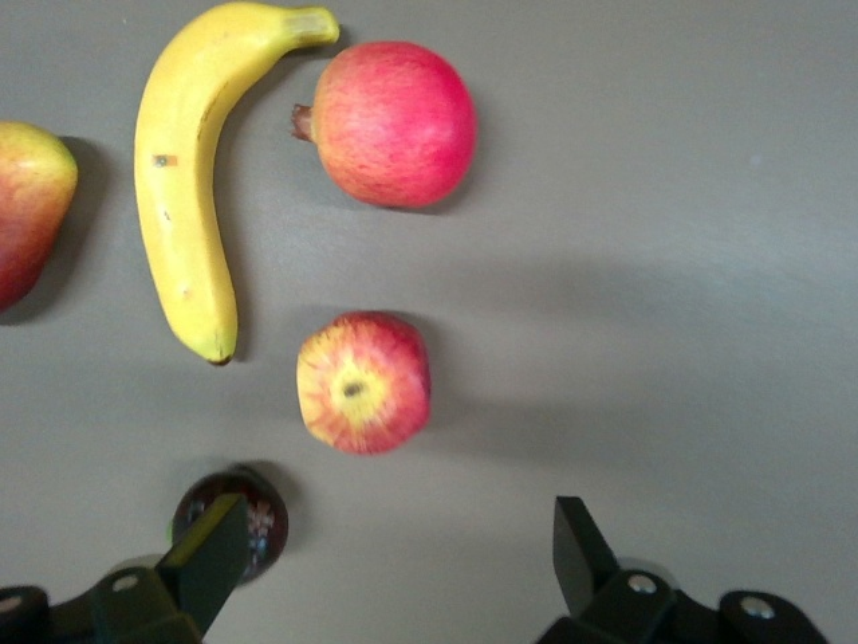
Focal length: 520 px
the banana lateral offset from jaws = 8.8 centimeters left
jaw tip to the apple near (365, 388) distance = 8.7 centimeters
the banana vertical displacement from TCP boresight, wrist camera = 18.8 centimeters up
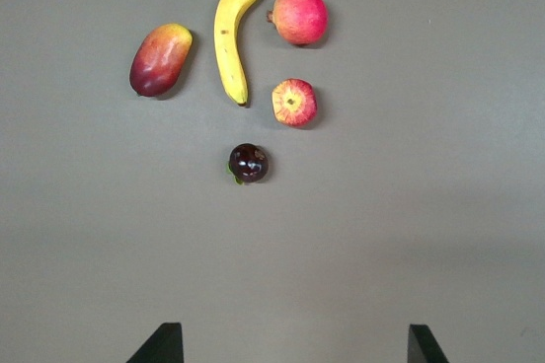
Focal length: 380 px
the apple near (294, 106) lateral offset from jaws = 2.5 centimeters left
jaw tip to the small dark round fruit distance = 43.7 centimeters
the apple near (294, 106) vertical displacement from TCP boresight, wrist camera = 16.1 centimeters up
